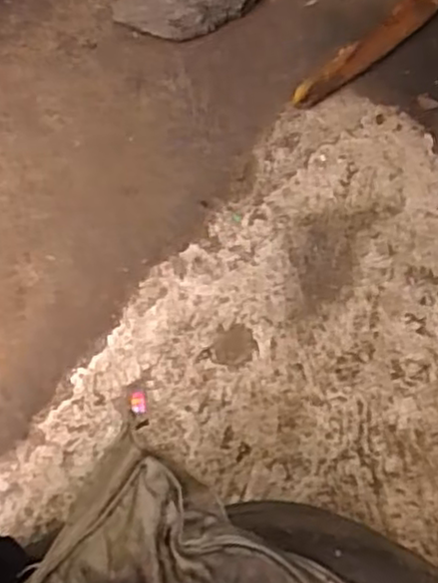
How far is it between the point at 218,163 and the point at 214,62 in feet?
0.663

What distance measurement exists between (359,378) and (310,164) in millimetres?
385

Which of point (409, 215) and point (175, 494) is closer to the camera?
point (175, 494)

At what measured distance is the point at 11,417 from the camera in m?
1.188

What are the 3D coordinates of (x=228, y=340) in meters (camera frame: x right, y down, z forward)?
(0.020, 0.080, 1.196)

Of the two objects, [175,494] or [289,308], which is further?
[289,308]

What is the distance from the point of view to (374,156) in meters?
1.211

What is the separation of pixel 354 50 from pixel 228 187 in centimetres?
35.1

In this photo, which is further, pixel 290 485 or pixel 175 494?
pixel 290 485

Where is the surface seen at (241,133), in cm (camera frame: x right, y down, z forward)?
(4.2, -29.1, 125.5)

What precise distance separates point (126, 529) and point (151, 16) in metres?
0.977

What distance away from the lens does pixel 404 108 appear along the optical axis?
1.216m

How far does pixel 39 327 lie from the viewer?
1220mm

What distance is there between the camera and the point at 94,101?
50.56 inches

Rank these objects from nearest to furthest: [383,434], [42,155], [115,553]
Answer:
[115,553], [383,434], [42,155]

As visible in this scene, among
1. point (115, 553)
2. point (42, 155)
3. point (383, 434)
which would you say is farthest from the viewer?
point (42, 155)

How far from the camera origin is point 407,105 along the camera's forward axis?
3.989 ft

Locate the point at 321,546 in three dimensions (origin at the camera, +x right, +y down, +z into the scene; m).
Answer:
(0.094, 0.225, 0.642)

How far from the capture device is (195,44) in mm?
1295

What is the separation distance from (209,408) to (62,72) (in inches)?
26.38

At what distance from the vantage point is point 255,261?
3.977 feet

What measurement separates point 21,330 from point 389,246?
633mm

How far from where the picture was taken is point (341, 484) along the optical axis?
3.692ft
